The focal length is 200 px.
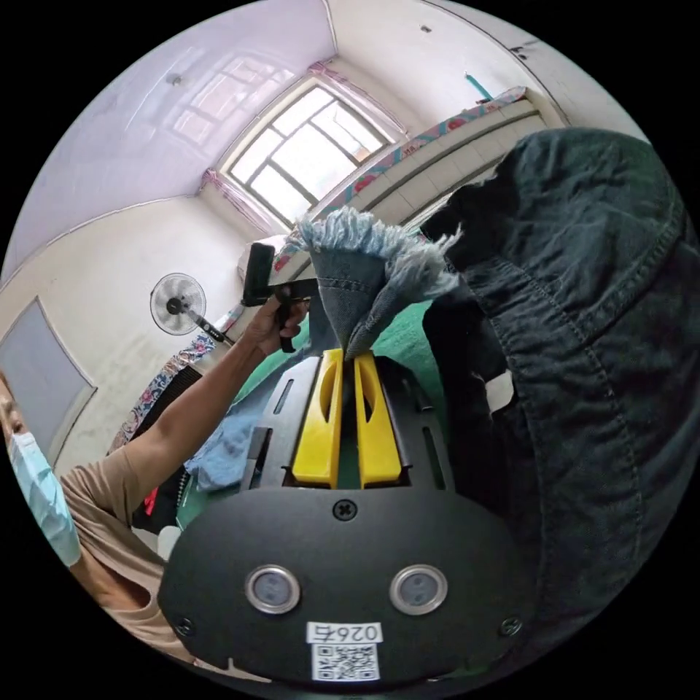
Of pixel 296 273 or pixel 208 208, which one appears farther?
pixel 208 208

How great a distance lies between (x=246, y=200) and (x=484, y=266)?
4226 millimetres

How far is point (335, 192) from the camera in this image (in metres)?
2.889

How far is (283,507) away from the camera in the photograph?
44 millimetres

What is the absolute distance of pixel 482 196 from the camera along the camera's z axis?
0.634 ft

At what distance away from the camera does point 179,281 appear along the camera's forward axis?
121.6cm

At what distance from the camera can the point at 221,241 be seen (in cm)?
274.1

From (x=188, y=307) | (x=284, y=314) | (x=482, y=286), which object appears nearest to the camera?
(x=482, y=286)

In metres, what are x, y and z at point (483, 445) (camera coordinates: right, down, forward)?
(0.089, 0.062, 0.113)

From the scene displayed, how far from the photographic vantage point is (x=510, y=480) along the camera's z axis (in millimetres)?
83

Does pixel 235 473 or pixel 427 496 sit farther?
pixel 235 473

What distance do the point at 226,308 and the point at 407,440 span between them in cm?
291.6

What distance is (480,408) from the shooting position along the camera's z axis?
0.421ft

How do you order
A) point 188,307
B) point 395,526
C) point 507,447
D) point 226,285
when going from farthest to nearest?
1. point 226,285
2. point 188,307
3. point 507,447
4. point 395,526

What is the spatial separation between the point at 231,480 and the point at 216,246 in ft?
11.772

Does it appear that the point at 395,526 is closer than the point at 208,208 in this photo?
Yes

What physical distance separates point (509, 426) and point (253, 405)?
25.23 inches

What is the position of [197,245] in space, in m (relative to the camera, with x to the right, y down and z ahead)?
(-2.315, -1.630, 2.311)

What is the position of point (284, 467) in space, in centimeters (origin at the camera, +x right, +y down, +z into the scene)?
(-2.2, 3.8, 6.1)

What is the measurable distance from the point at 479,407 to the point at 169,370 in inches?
82.29

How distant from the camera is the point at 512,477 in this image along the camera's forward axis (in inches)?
3.23

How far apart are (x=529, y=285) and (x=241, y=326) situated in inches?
88.01

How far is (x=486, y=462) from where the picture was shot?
4.10 inches
